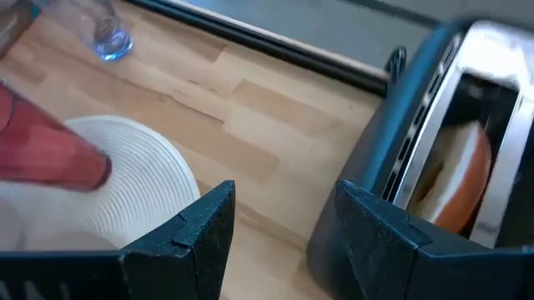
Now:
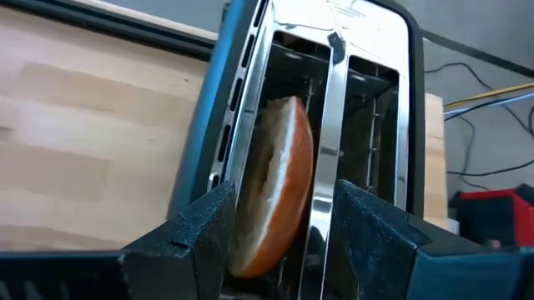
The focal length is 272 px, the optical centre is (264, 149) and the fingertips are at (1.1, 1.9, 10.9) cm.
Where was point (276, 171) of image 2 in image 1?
[450, 179]
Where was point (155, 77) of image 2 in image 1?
[328, 101]
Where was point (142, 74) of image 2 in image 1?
[317, 97]
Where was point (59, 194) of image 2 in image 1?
[240, 172]
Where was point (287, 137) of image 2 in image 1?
[464, 154]
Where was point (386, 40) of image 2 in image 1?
out of view
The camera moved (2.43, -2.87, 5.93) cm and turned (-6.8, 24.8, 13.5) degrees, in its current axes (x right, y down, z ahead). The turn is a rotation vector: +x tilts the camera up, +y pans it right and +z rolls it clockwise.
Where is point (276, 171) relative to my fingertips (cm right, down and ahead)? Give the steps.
Same point in image 1: (450, 179)
Lens distortion: small
Corrected for the turn = (450, 179) rotated by (6.8, -24.8, -13.5) degrees = (309, 120)
Shift in y = 120 - 171 = -51 px
Pixels from centre = 120 - 149 = -29 px
Depth = (focal length * move down - pixels from centre * move ahead) / shift = (272 * (-2.87) - (-29) * 5.93) / (-51) = (-780.64 - (-171.97)) / (-51) = -608.67 / (-51) = 11.9 cm
Right of the camera = (x - centre x) * depth / focal length = (276 - 264) * 11.9 / 272 = 0.5 cm
Down from the camera = (y - centre y) * depth / focal length = (171 - 149) * 11.9 / 272 = 1.0 cm
From the fingertips = (right, down, depth) - fingertips = (0.5, 1.0, 11.9) - (1.1, 1.9, 10.9) = (-0.6, -0.9, 1.0) cm
Is that point where the fingertips would close? maybe
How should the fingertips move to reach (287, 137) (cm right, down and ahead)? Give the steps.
Same point in image 1: (464, 154)
Lens distortion: small
Corrected for the turn = (464, 154) rotated by (6.8, -24.8, -13.5) degrees = (315, 97)
Shift in y = 97 - 137 = -40 px
Pixels from centre = 97 - 149 = -52 px
Depth = (focal length * move down - pixels from centre * move ahead) / shift = (272 * (-2.87) - (-52) * 5.93) / (-40) = (-780.64 - (-308.36)) / (-40) = -472.28 / (-40) = 11.8 cm
Right of the camera = (x - centre x) * depth / focal length = (287 - 264) * 11.8 / 272 = 1.0 cm
Down from the camera = (y - centre y) * depth / focal length = (137 - 149) * 11.8 / 272 = -0.5 cm
From the fingertips = (right, down, depth) - fingertips = (1.0, -0.5, 11.8) - (1.1, 1.9, 10.9) = (-0.1, -2.4, 0.9) cm
Is that point where the fingertips would close? no
